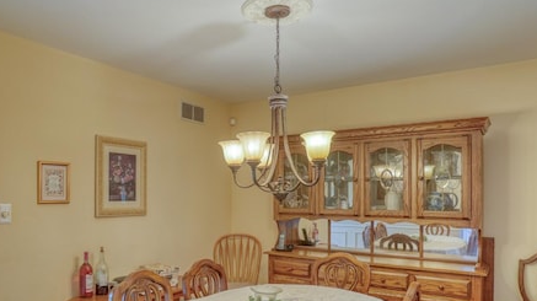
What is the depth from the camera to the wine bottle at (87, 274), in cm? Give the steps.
Opposite edges: (86, 251), (86, 297)
Actual span parallel to the image plane ≈ 34.9 cm
Apparent span = 297 − 251 = 46 px
Focal length ≈ 400 px
Depth = focal length × actual span ÷ apparent span = 400 × 34.9 ÷ 46 = 303.5 cm
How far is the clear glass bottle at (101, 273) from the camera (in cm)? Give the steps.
Opposite edges: (102, 246), (102, 295)
Actual span parallel to the image plane ≈ 37.6 cm
Apparent span = 295 − 246 = 49 px
Depth = focal length × actual span ÷ apparent span = 400 × 37.6 ÷ 49 = 306.9 cm
